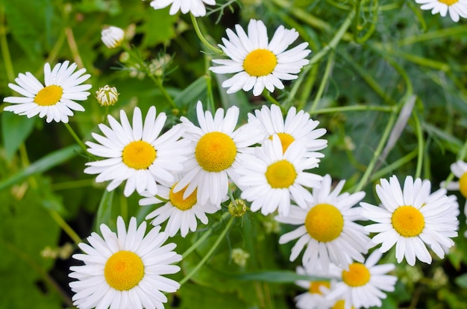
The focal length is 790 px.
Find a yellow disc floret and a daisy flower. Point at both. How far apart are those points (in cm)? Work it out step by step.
Yellow disc floret: pixel (124, 270), depth ≈ 28.8 cm
Daisy flower: pixel (214, 153), depth ≈ 28.4 cm
Gap in the image plane ≈ 5.4 cm
Depth gap = 28.8 − 28.4 = 0.4 cm
Distance = √(gap in the image plane² + depth gap²) = √(5.4² + 0.4²) = 5.4 cm
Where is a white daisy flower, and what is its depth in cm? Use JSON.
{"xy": [137, 152], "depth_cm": 28.4}
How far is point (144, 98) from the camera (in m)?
0.42
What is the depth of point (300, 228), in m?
0.32
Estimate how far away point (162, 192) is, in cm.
30.0
